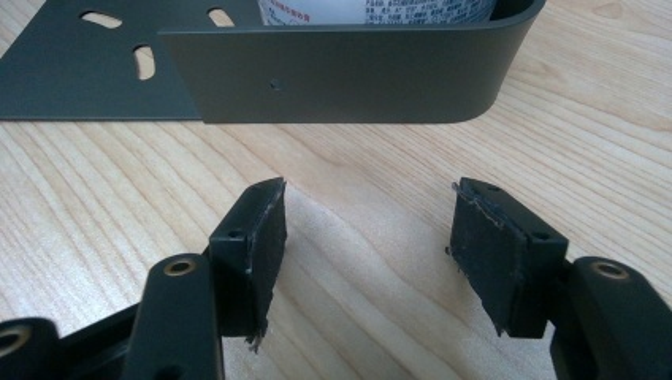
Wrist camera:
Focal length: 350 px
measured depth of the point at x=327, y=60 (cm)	11
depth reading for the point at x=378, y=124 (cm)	13
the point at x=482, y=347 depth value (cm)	9
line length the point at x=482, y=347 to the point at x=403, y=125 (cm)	8
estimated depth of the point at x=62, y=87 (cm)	15
